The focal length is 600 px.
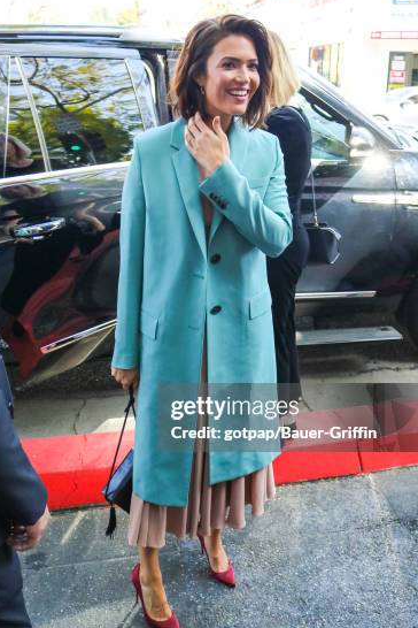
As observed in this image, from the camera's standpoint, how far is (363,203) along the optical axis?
3267 mm

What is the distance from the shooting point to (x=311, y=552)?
7.61 ft

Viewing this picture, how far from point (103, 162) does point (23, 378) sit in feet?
3.72

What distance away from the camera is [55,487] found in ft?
8.41

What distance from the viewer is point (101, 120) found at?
2945 millimetres

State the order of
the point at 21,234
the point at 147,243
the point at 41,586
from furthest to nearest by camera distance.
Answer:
1. the point at 21,234
2. the point at 41,586
3. the point at 147,243

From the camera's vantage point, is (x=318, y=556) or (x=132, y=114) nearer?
(x=318, y=556)

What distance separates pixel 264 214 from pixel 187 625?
138cm

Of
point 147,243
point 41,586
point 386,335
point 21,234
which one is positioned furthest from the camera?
point 386,335

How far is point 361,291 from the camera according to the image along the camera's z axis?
11.3 feet

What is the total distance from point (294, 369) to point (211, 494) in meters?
1.01

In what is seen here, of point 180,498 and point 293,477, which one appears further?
point 293,477

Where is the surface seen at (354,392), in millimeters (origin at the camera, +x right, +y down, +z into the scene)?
(834, 451, 3434)

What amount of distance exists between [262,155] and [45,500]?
3.71ft

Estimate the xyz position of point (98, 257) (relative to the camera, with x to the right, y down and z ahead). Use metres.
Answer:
(-0.54, -0.27, 2.88)

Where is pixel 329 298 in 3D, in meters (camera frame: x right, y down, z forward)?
(0.69, -0.09, 3.40)

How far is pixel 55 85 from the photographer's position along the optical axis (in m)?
2.84

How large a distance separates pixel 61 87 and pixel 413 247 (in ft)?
6.85

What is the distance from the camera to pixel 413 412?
312 cm

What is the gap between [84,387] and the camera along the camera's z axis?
360 centimetres

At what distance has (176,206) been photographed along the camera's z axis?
5.54ft

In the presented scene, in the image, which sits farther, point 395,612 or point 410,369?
point 410,369

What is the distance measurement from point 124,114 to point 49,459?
1.70m
